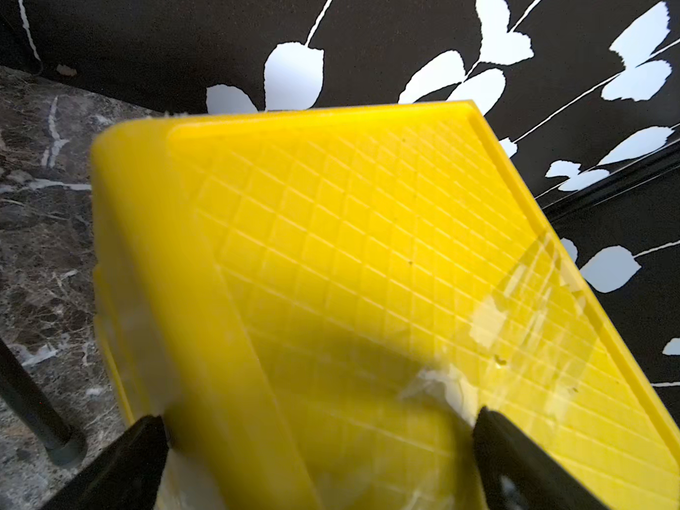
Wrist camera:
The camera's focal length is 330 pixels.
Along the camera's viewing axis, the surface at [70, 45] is twenty-nine centimetres out.
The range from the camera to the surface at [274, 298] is eight centimetres.
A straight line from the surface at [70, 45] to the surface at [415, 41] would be thirty-five centimetres long.
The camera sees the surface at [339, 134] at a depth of twelve centimetres.
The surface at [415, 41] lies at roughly thirty-six centimetres from the camera.
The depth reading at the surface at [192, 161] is eight centimetres.
